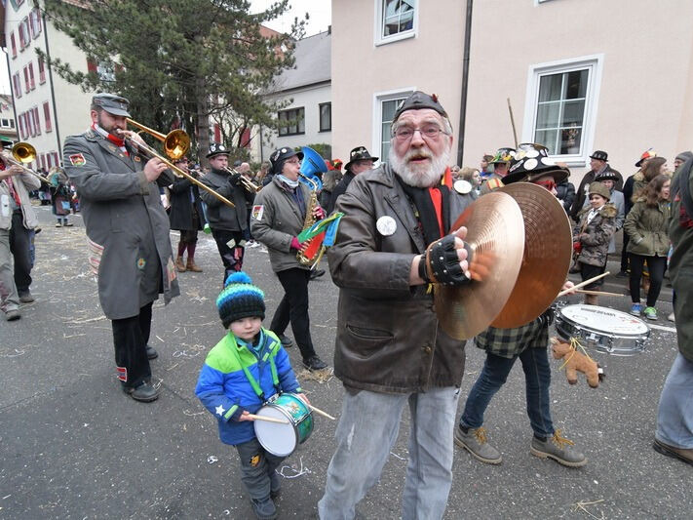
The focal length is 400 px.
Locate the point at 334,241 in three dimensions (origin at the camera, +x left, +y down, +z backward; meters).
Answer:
(0.05, -0.07, -1.64)

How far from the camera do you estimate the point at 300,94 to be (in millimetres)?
23423

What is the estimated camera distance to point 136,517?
7.22ft

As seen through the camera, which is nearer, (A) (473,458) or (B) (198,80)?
(A) (473,458)

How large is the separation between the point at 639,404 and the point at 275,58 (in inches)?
531

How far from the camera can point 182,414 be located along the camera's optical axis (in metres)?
3.14

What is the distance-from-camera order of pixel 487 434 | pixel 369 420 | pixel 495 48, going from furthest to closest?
pixel 495 48 → pixel 487 434 → pixel 369 420

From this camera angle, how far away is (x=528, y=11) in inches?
349

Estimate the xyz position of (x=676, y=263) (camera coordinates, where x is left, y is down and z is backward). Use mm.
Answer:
(-2121, 26, -2527)

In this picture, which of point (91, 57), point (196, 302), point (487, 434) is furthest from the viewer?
point (91, 57)

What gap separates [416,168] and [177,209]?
22.4 ft

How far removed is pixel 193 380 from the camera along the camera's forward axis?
12.0 feet

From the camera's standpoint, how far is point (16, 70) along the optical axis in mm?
36708

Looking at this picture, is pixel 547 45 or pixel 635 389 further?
pixel 547 45

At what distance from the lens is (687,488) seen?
7.73 ft

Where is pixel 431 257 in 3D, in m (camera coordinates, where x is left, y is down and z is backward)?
(-0.27, -0.01, -1.28)

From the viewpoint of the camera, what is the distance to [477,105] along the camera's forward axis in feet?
32.8

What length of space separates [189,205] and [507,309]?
7.09m

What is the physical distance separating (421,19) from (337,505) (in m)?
11.8

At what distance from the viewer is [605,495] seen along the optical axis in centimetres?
232

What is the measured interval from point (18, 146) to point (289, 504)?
6678mm

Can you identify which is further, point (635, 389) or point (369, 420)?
point (635, 389)

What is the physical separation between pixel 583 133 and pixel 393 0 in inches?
258
